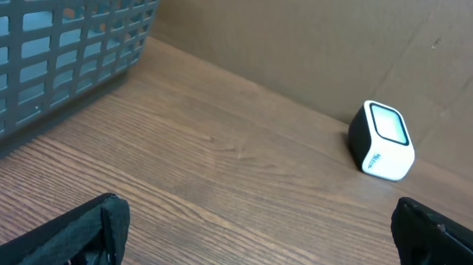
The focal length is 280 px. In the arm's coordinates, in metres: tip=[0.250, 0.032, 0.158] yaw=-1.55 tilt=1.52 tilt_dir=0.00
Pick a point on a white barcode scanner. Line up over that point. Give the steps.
White barcode scanner: at (378, 139)
Going straight down, the gripper lands: below the image
Error right in the image ≈ 0.262 m
Error up in the image ≈ 0.318 m
Image right, in the arm's axes = (cos(yaw), sin(yaw)) = (cos(-1.55), sin(-1.55)) = (0.021, -1.000)
Image up, in the arm's axes = (-sin(yaw), cos(yaw)) = (1.000, 0.021)
Move = error right * image right + error up * image up = 0.262 * (0.021, -1.000) + 0.318 * (1.000, 0.021) = (0.324, -0.255) m
Target = tip + move = (0.250, 0.032) + (0.324, -0.255) = (0.574, -0.223) m
Length of the move = sqrt(0.324^2 + (-0.255)^2) = 0.412 m
Lined up to begin with (within 0.02 m)? 0.412 >= 0.02, so no
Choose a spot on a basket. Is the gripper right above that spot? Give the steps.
Basket: at (70, 3)
Going straight down, the gripper lands: below the image
Error right in the image ≈ -0.158 m
Error up in the image ≈ 0.177 m
Image right, in the arm's axes = (cos(yaw), sin(yaw)) = (cos(-1.55), sin(-1.55)) = (0.021, -1.000)
Image up, in the arm's axes = (-sin(yaw), cos(yaw)) = (1.000, 0.021)
Move = error right * image right + error up * image up = -0.158 * (0.021, -1.000) + 0.177 * (1.000, 0.021) = (0.174, 0.162) m
Target = tip + move = (0.250, 0.032) + (0.174, 0.162) = (0.424, 0.194) m
Length of the move = sqrt(0.174^2 + 0.162^2) = 0.238 m
Lined up (within 0.02 m)? 0.238 >= 0.02, so no
